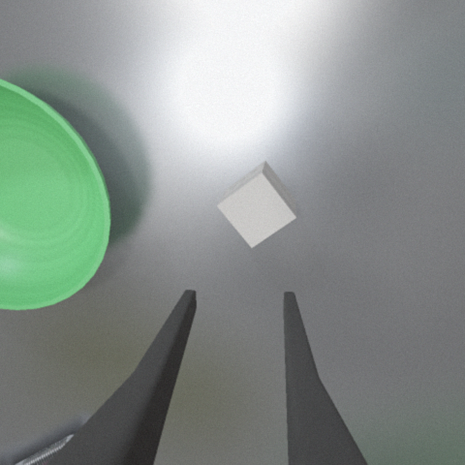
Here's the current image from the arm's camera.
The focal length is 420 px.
- the bowl at (26, 200) fingertip range (centimetres): 20
- tool-frame move to the surface at (342, 110) (centimetres): 5 right, then 5 up, then 13 forward
- left or right from the fingertips to the surface at (281, 121): right
- the cube at (258, 204) forward distance from tips along the tool axis (centimetres): 10
- jaw tips to the surface at (281, 121) forward along the gripper's pointing direction (centimetres): 14
- side offset from the fingertips to the surface at (343, 289) (centimetres): 6 right
